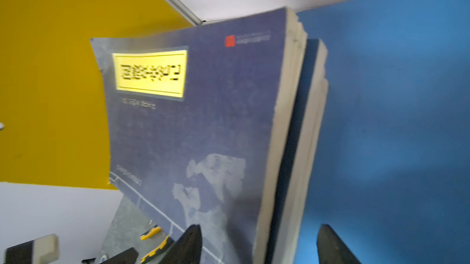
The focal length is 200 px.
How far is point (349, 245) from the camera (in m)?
0.113
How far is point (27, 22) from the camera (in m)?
0.149
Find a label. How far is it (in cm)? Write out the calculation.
Location: (152, 72)
Endpoints: (149, 53), (149, 93)
Size in the image = 93 - 53 = 40 px
Real size ≈ 2.8 cm
Distance = focal length × real size / size in the image = 200 × 2.8 / 40 = 14.0 cm
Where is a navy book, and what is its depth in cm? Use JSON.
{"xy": [201, 86], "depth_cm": 11.5}
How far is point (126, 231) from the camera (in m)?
0.489
